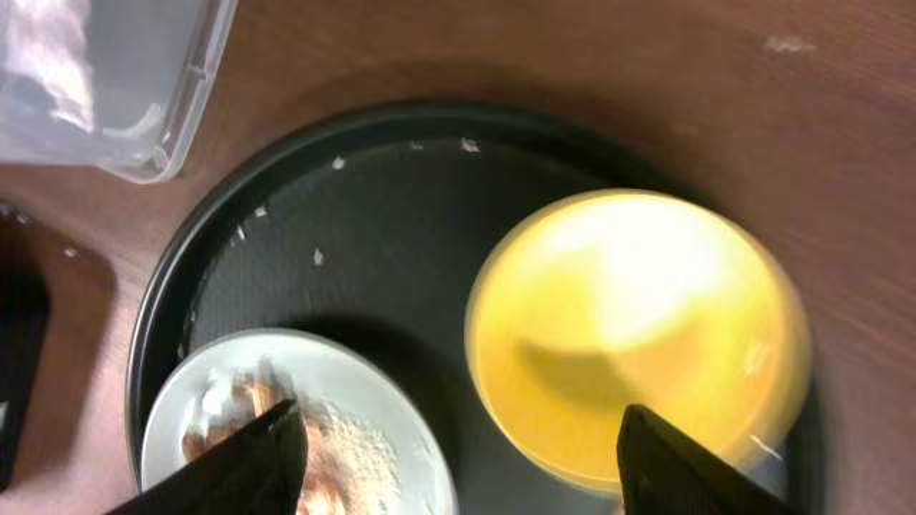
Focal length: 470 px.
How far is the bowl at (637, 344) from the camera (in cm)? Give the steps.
Actual size ≈ 15.3 cm
Opposite edges: (472, 378), (793, 292)
Size in pixels = sqrt((793 - 472)^2 + (378 - 292)^2) = 332 px
Distance from the camera = focal length * actual size / size in pixels = 470 * 15.3 / 332 = 21.7 cm
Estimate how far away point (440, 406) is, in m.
0.251
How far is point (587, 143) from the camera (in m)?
0.210
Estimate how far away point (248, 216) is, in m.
0.260
